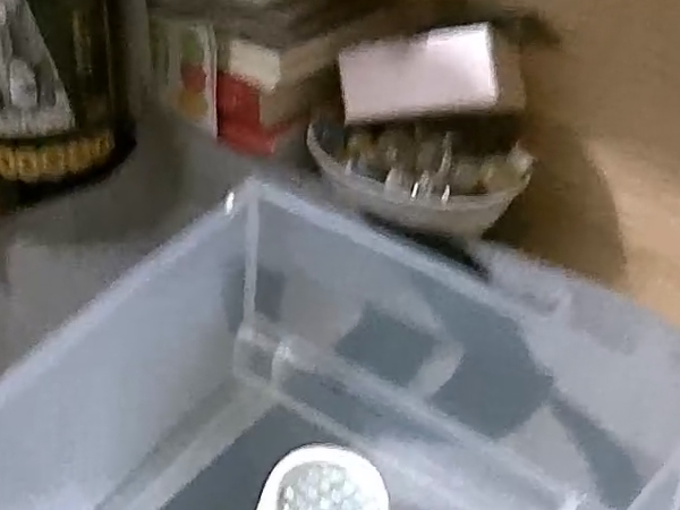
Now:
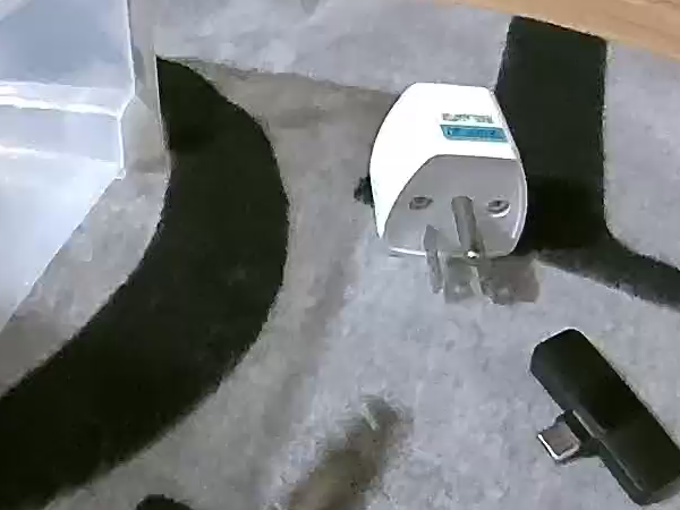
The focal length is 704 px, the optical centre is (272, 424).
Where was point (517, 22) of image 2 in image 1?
out of view
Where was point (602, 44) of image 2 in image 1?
out of view
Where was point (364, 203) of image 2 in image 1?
out of view
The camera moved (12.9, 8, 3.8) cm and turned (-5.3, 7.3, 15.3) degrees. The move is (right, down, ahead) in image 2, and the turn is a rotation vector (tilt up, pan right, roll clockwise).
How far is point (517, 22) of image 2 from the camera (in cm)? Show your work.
Match in image 1: out of view, so can't triangulate
Depth ≈ 24.3 cm
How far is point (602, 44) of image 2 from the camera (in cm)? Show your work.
Match in image 1: out of view, so can't triangulate
Depth ≈ 23.0 cm
